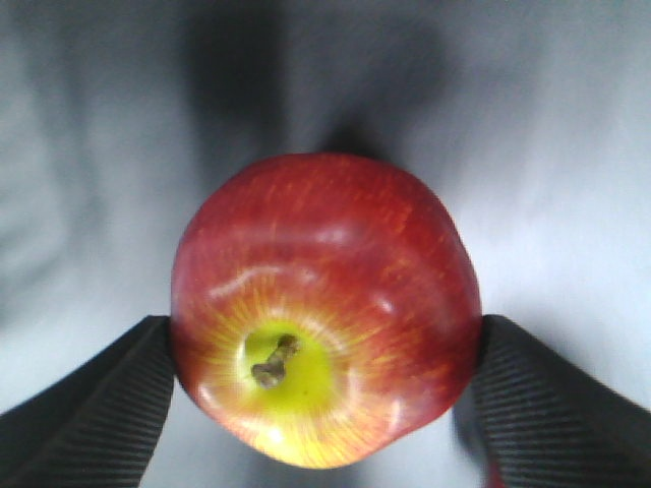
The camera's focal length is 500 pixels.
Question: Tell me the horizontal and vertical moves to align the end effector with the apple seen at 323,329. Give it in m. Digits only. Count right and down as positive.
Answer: 0.000, -0.016

